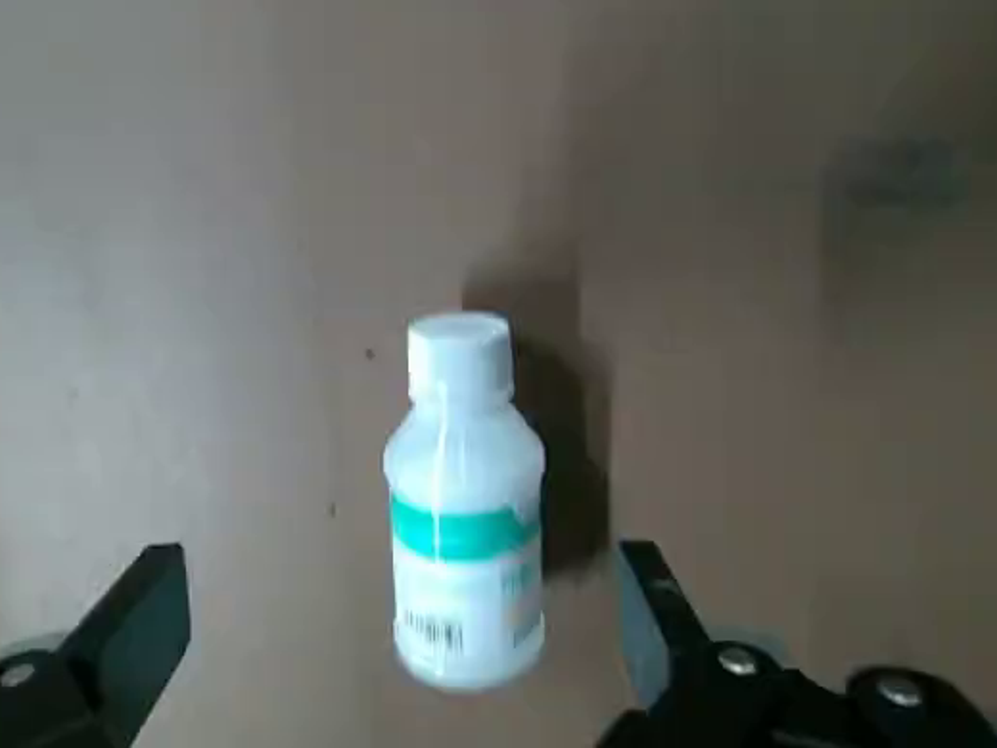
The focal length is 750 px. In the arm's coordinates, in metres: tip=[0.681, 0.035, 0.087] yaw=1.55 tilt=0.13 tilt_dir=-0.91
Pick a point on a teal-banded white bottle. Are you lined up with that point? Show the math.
Teal-banded white bottle: pixel (461, 459)
Going straight down, the gripper lands at: (433, 466)
Gap right in the picture ~ 0.007 m
Gap up in the picture ~ 0.002 m
Picture right, in the arm's axes = (cos(yaw), sin(yaw)) = (cos(1.55), sin(1.55)) = (0.021, 1.000)
Picture up, in the arm's axes = (-sin(yaw), cos(yaw)) = (-1.000, 0.021)
Move = gap right * picture right + gap up * picture up = 0.007 * (0.021, 1.000) + 0.002 * (-1.000, 0.021) = (-0.002, 0.007) m
New position = tip + move = (0.681, 0.035) + (-0.002, 0.007) = (0.679, 0.042) m
Length of the move = sqrt((-0.002)**2 + 0.007**2) = 0.007 m
Lined up (within 0.02 m)? 0.007 < 0.02, so yes
